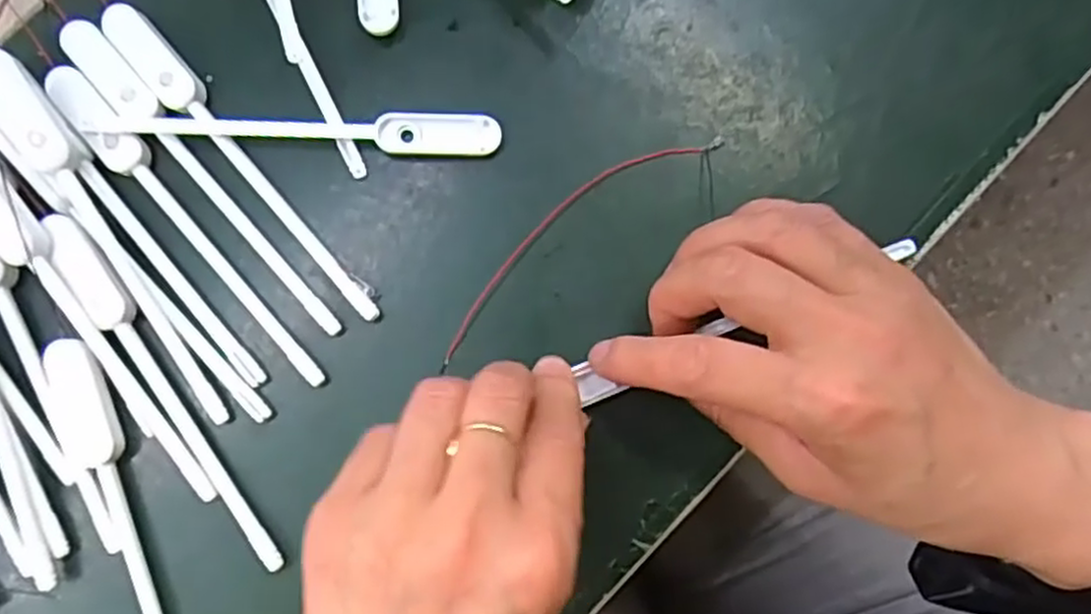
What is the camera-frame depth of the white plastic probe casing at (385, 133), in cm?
27.5
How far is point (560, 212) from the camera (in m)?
0.276
